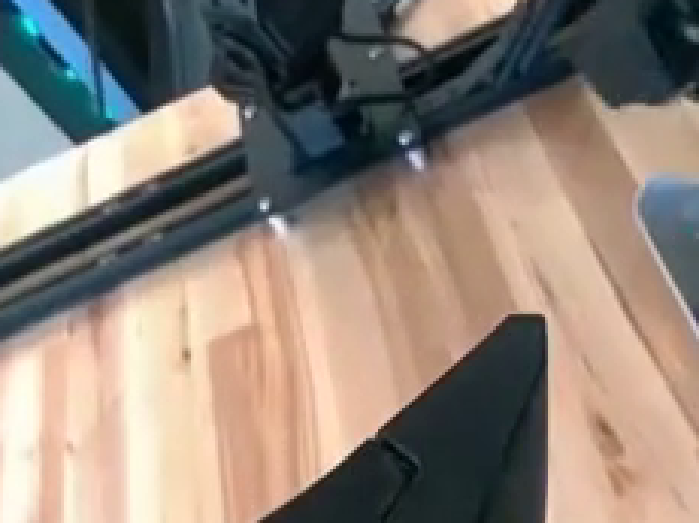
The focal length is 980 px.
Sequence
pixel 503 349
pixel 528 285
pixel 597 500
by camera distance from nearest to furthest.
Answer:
pixel 503 349 < pixel 597 500 < pixel 528 285

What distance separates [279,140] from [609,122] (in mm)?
240

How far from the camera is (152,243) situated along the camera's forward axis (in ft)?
2.450

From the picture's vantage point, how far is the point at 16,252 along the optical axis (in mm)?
807

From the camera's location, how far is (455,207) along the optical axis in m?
0.661

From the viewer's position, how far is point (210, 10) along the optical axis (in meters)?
0.627

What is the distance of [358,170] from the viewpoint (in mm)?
713

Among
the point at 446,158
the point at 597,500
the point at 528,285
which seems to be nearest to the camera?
the point at 597,500

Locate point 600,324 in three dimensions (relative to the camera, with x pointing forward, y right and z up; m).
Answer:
(0.550, 0.144, -0.037)

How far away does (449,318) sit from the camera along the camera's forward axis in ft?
1.977

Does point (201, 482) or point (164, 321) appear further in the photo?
point (164, 321)

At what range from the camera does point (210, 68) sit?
2.219ft

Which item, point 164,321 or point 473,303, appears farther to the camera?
point 164,321

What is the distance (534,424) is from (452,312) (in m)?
0.523

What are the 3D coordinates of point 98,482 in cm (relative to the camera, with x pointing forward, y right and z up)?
(64.6, -14.7, -13.3)

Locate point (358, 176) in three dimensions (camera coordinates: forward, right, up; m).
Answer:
(0.719, 0.009, 0.061)

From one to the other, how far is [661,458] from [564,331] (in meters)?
0.101

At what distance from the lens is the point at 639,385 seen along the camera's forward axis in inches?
20.28

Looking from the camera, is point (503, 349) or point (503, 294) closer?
point (503, 349)

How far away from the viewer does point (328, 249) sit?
68.8 centimetres

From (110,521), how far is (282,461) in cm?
11.0

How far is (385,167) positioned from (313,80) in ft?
0.273

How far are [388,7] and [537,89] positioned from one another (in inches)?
7.33
